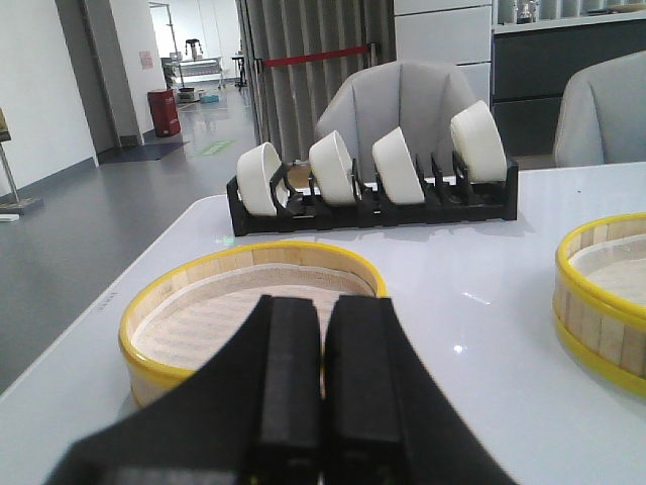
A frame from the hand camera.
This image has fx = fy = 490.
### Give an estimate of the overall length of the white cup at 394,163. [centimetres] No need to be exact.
Approx. 10 centimeters.

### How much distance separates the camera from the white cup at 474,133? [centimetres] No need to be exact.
Approx. 67 centimeters.

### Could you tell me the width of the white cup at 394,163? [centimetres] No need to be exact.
Approx. 5 centimeters.

